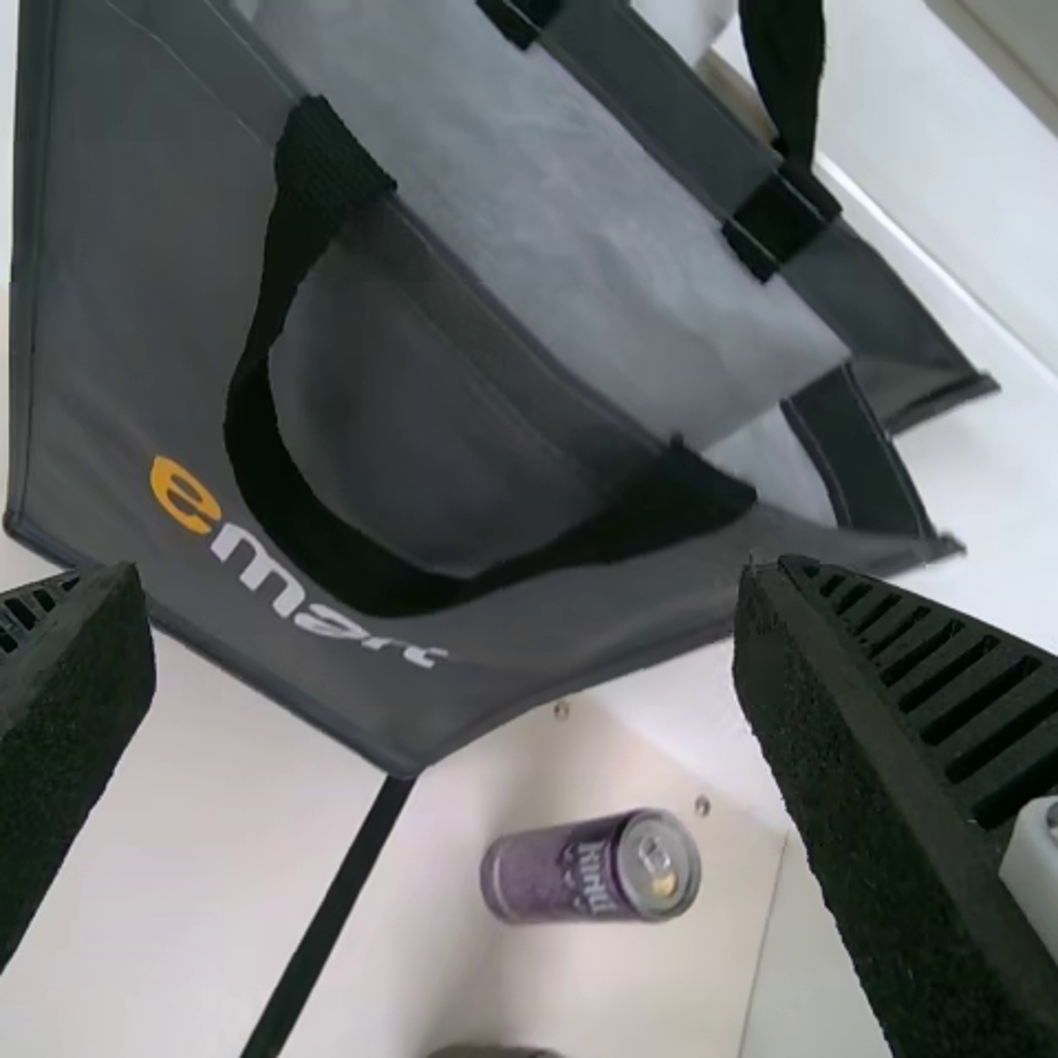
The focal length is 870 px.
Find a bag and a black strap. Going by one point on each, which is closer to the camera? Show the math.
Bag: pixel (437, 413), depth ≈ 24.2 cm
Black strap: pixel (682, 497), depth ≈ 21.3 cm
Compare the depths: 21.3 < 24.2
Closer: black strap
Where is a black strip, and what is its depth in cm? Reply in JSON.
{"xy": [285, 1008], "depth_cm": 47.7}
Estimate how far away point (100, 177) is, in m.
0.248
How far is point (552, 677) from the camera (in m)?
0.376
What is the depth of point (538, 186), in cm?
33.2
